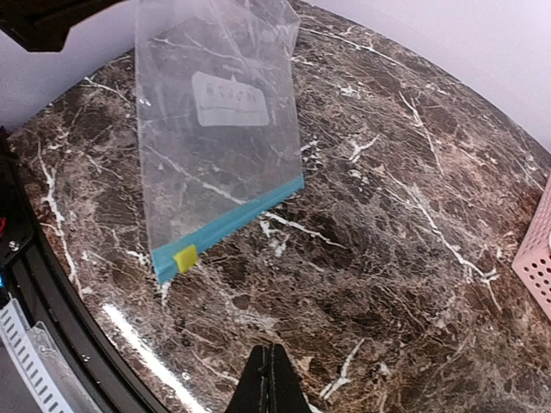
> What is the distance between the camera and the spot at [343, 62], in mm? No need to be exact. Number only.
464
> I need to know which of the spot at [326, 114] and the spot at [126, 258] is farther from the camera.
spot at [326, 114]
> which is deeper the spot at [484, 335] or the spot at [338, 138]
spot at [338, 138]
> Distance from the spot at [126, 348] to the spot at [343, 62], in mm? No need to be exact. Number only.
526
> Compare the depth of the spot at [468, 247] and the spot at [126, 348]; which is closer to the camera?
spot at [126, 348]
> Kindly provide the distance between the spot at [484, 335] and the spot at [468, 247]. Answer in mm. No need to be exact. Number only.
109
